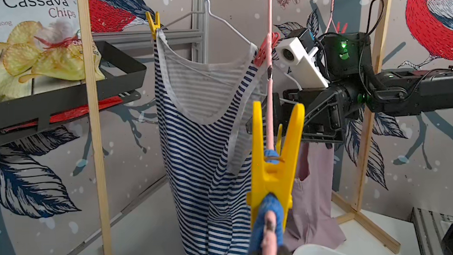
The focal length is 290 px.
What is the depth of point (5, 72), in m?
0.393
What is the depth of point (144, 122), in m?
0.854
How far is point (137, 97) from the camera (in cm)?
56.6
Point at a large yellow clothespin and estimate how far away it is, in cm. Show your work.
Position in the image: (272, 176)
Edges: (252, 164), (296, 167)
Size in the image = √((296 − 252)² + (167 − 164)²) = 44 px
Real size ≈ 1.7 cm
Depth = focal length × real size ÷ size in the image = 290 × 1.7 ÷ 44 = 11.2 cm
